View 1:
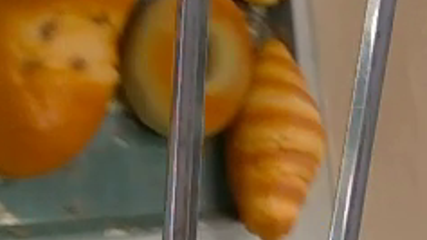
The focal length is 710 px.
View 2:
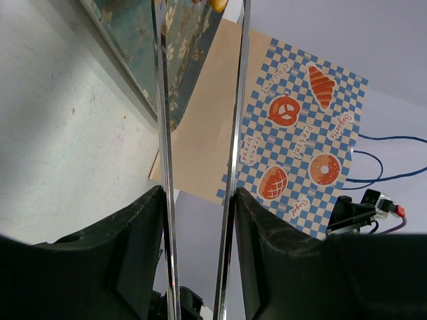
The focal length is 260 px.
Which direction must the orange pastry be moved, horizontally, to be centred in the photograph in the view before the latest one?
Left
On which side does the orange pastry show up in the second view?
Right
